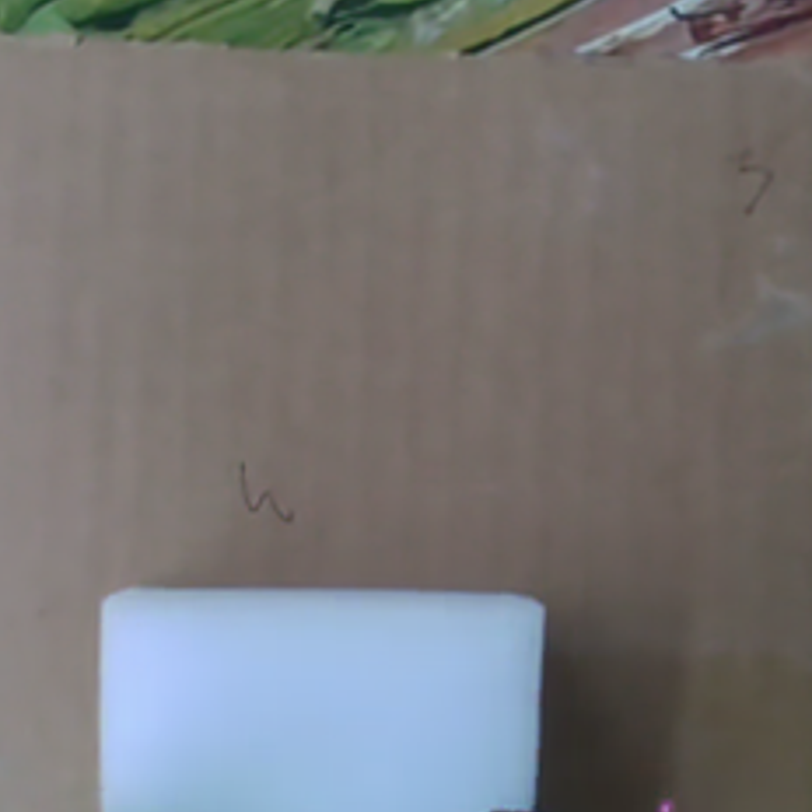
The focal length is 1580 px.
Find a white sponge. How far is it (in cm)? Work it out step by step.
Location: (320, 715)
Edge pixels: (103, 743), (537, 743)
Span in pixels = 537 - 103 = 434 px
Real span ≈ 6.7 cm
Depth = focal length × real span / span in pixels = 1580 × 6.7 / 434 = 24.4 cm
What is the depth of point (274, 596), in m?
0.248
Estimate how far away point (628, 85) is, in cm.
28.4
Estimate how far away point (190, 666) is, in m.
0.244
